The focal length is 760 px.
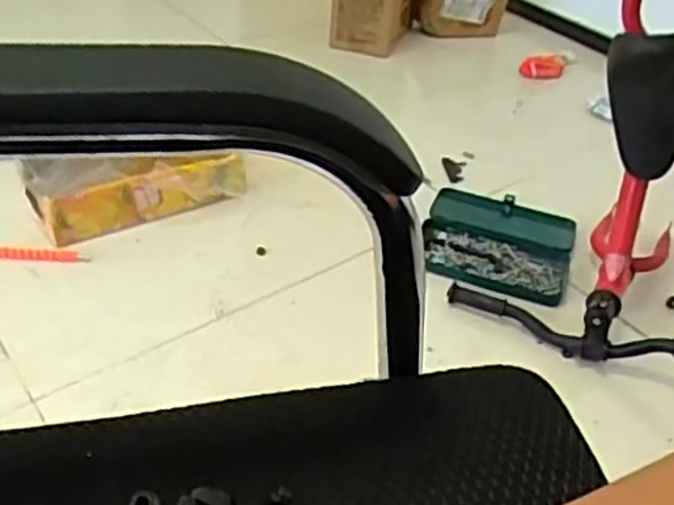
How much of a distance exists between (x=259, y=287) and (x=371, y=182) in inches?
33.67

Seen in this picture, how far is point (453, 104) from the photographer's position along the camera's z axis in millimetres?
1666

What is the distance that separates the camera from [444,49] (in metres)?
1.828

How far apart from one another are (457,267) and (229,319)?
0.378 meters

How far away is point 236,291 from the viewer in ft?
3.844

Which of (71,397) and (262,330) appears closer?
(71,397)

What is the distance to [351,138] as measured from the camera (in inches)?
12.89

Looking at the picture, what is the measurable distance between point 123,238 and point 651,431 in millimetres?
830

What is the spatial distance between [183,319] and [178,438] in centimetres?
72.0

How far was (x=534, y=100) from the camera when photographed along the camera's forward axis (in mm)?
1704

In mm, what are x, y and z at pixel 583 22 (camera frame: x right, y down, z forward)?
(564, -527, 1767)

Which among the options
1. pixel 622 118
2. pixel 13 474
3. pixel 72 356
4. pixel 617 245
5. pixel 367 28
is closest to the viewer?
pixel 13 474

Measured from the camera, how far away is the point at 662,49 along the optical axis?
2.910 ft

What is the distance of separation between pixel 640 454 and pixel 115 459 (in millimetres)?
785

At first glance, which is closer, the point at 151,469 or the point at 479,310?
the point at 151,469

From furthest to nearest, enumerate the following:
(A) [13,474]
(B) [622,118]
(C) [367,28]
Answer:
(C) [367,28] > (B) [622,118] > (A) [13,474]

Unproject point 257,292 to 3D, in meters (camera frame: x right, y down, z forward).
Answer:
(-0.124, 0.062, 1.181)

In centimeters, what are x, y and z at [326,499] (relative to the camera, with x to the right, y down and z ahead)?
(-0.5, 12.5, 38.7)

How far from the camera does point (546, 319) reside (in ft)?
3.789

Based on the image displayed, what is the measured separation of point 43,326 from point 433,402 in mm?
797

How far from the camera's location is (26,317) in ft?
3.576

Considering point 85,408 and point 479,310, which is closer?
point 85,408

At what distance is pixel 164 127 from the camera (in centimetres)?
31.2
